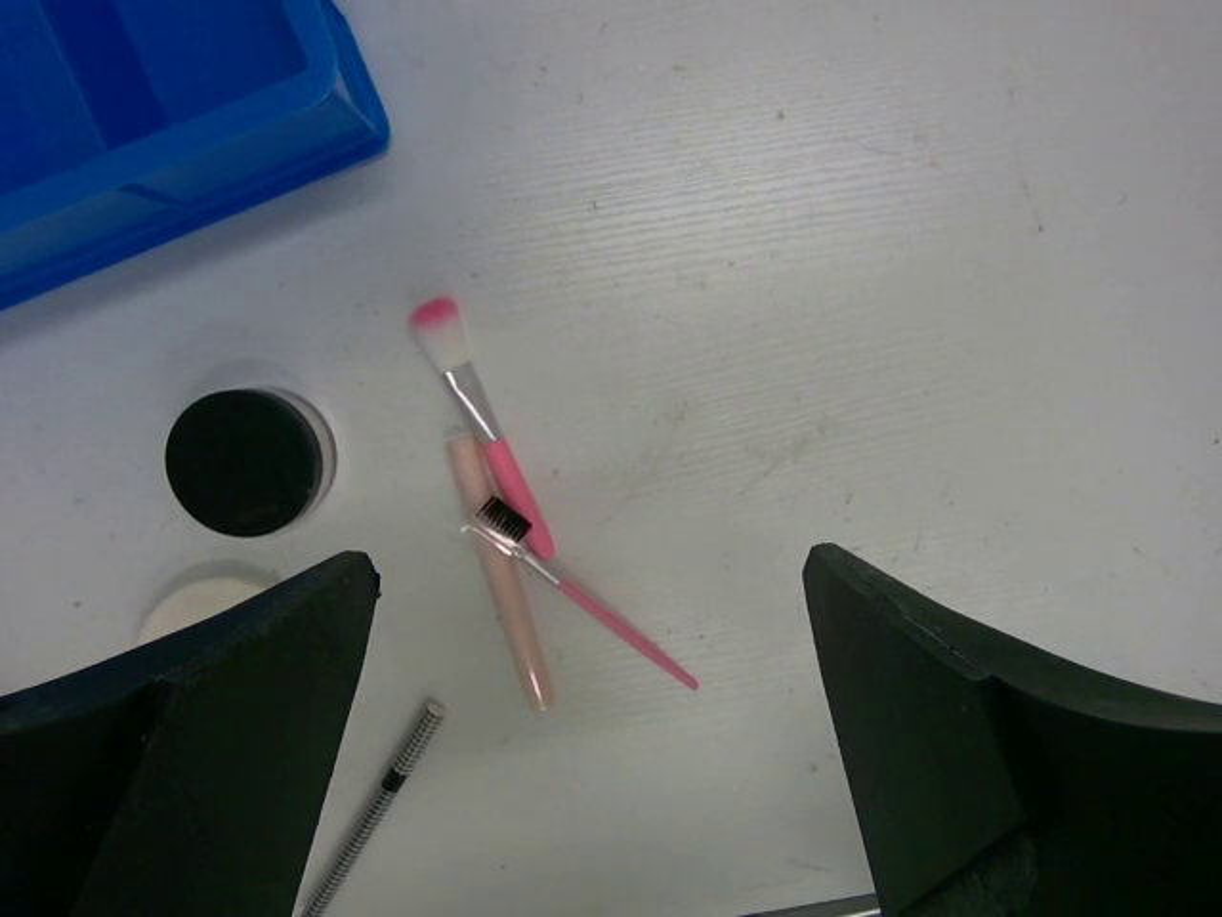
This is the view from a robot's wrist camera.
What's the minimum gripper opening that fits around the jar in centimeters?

6.5

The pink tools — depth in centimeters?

33.0

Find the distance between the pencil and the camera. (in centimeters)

35.5

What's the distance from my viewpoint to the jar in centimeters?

30.5

